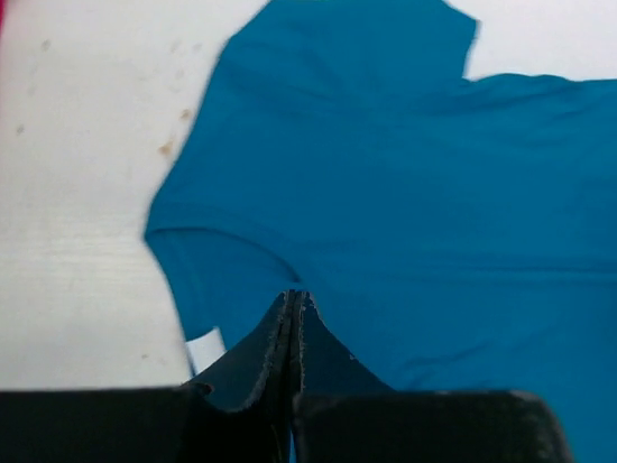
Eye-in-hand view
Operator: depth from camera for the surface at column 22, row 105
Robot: about 0.292 metres
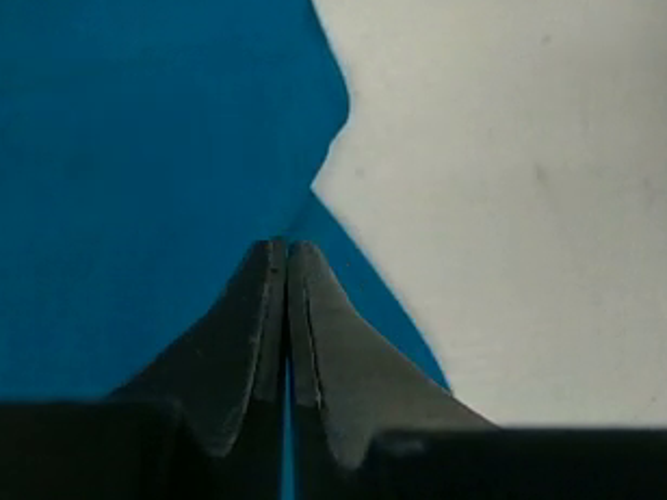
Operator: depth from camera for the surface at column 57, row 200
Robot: about 0.265 metres
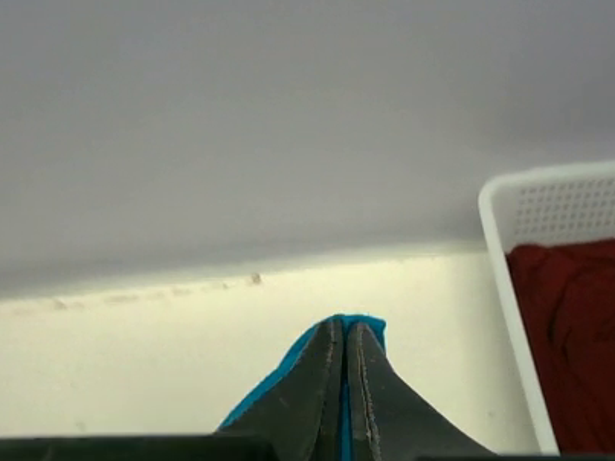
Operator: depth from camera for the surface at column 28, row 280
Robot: about 0.729 metres
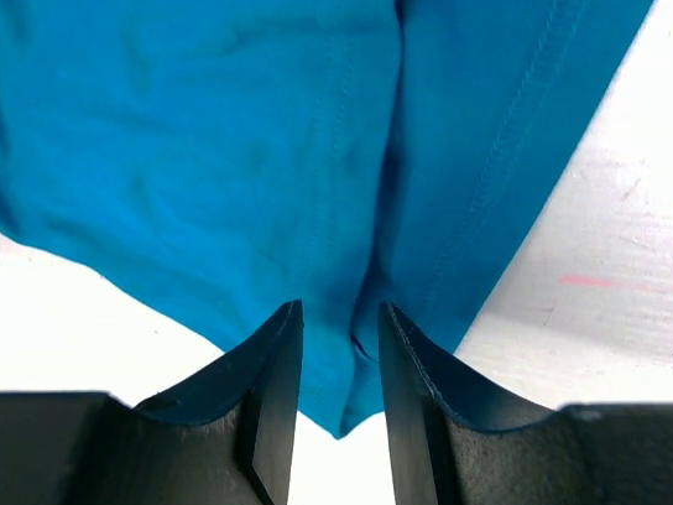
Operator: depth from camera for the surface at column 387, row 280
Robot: about 0.155 metres
